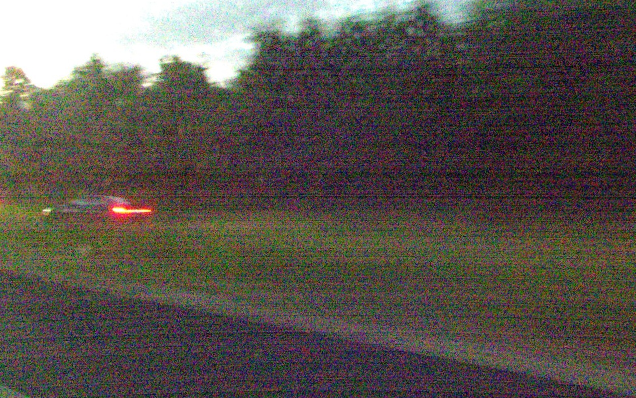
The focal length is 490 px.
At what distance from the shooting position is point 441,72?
30808 millimetres

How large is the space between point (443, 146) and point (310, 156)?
23.7 ft

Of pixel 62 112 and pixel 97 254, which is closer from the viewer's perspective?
pixel 97 254

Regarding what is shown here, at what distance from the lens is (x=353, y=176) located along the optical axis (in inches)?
1026

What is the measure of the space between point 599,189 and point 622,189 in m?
0.97

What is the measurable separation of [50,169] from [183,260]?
101 ft

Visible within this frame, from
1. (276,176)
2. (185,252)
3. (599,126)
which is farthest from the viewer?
(276,176)

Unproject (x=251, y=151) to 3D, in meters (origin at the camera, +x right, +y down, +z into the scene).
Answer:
(-3.85, -2.68, 28.62)

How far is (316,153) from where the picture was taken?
89.3ft

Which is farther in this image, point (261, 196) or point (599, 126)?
point (261, 196)

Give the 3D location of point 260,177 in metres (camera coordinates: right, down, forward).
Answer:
(-3.29, -1.23, 28.56)

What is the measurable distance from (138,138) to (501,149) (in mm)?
23019

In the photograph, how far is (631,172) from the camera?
21.7 meters

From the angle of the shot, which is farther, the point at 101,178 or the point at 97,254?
the point at 101,178

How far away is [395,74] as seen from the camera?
84.8 ft

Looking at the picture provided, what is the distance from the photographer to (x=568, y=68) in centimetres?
2450

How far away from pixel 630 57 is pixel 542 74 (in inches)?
151

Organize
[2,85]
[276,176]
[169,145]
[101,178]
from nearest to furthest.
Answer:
[276,176] < [169,145] < [101,178] < [2,85]

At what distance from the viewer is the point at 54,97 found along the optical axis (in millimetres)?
34892

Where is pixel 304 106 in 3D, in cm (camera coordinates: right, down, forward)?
(-75, -492, 2709)

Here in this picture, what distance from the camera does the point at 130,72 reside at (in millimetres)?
40782

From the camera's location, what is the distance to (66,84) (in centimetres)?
3718

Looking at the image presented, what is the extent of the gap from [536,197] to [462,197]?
134 inches
